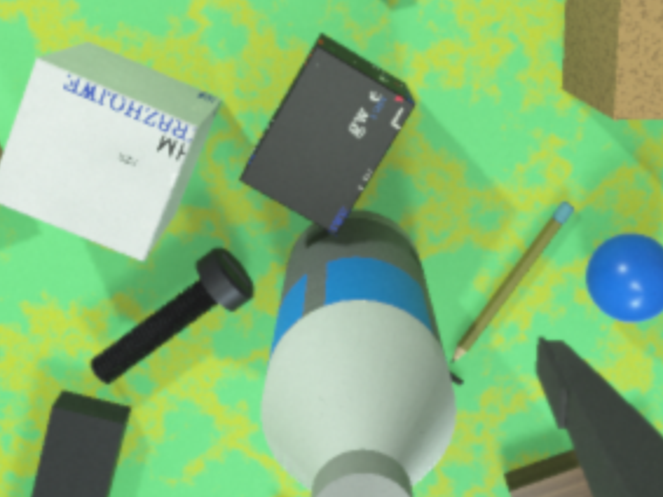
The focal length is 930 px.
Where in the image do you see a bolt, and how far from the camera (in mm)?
(176,312), 448 mm

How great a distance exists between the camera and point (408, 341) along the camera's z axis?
0.31 m

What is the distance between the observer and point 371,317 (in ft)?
1.05

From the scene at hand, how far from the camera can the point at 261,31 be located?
1.410 ft

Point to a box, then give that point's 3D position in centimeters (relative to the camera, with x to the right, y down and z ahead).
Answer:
(329, 134), at (-0.1, -4.6, 37.7)

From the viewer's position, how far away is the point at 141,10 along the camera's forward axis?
16.85 inches

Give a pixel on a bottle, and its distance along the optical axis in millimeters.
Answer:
[357, 385], 295 millimeters

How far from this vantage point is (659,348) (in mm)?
474

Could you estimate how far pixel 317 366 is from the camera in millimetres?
305

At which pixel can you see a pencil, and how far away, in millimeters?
[514, 280], 457 millimeters

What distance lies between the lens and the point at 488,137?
0.44 meters

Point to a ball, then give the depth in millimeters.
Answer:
(631,277), 420 millimeters
